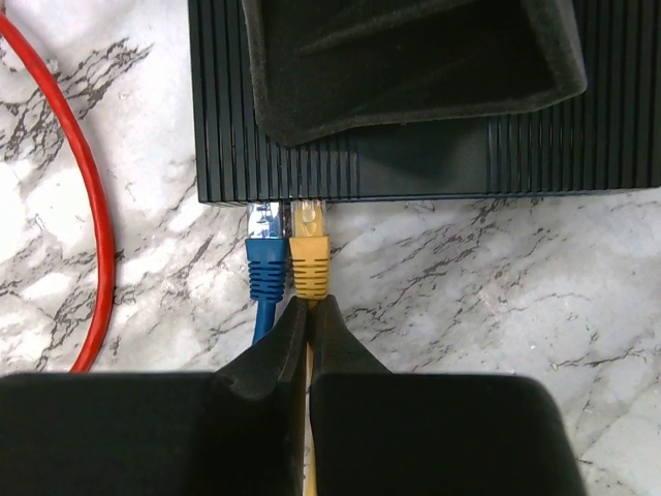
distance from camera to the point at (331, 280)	15.3cm.
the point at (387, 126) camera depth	12.2cm.
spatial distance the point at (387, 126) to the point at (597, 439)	14.1cm.
